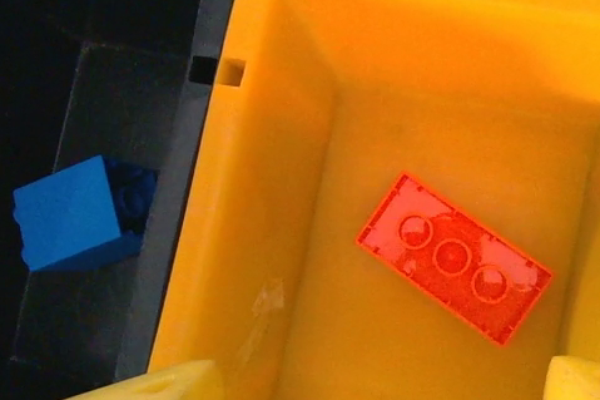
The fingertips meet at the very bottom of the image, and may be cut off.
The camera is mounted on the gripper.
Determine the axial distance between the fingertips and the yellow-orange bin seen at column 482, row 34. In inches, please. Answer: around 2.6 in
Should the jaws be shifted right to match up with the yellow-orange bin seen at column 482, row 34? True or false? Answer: true
